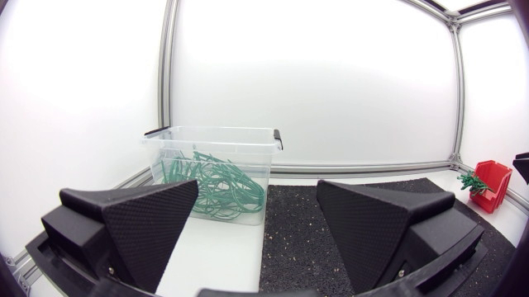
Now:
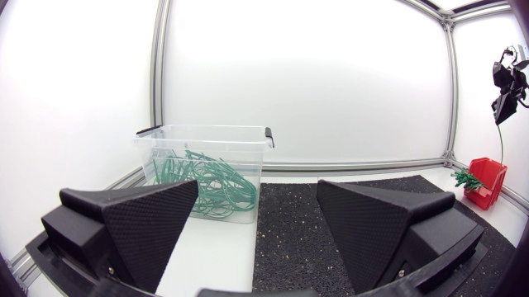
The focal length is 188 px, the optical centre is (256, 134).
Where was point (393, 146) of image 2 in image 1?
[400, 148]
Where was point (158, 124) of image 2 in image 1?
[166, 125]
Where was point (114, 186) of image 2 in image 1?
[121, 186]
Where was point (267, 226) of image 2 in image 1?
[274, 228]
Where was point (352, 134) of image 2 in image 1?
[360, 137]
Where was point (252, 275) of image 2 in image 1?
[259, 276]
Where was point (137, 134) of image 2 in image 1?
[145, 134]
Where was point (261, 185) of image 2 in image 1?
[269, 187]
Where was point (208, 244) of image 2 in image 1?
[215, 245]
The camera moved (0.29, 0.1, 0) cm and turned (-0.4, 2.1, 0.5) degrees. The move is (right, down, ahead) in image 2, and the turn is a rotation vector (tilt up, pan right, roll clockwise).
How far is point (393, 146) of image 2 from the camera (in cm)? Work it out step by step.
Same point in image 1: (400, 148)
Lens distortion: too large to triangulate
Estimated depth ≈ 61.5 cm
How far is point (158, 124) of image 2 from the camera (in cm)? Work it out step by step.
Same point in image 1: (166, 125)
Lens distortion: too large to triangulate
Estimated depth ≈ 59.3 cm
